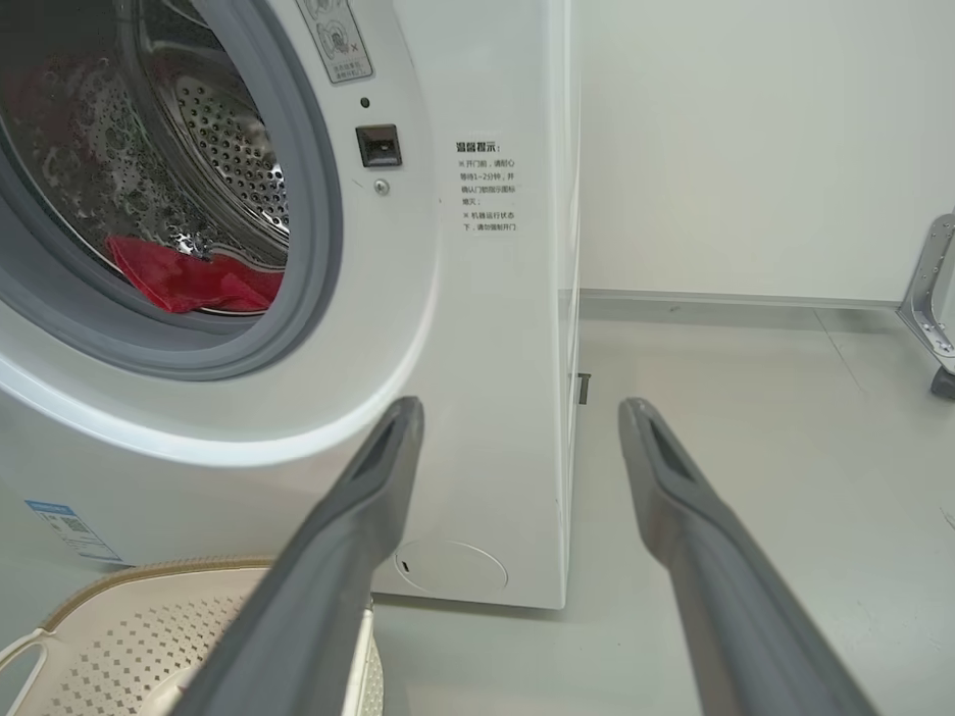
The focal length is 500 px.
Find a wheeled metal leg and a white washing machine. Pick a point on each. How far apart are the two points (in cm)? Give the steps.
Wheeled metal leg: at (915, 309), depth ≈ 79.4 cm
White washing machine: at (212, 222), depth ≈ 63.5 cm
Difference in the image plane ≈ 104.6 cm
Depth difference = 79.4 - 63.5 = 15.9 cm
Straight-line distance = √(difference in the image plane² + depth difference²) = √(104.6² + 15.9²) = 105.8 cm
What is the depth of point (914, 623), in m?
0.47
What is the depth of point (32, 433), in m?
0.43
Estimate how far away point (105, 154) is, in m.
0.55
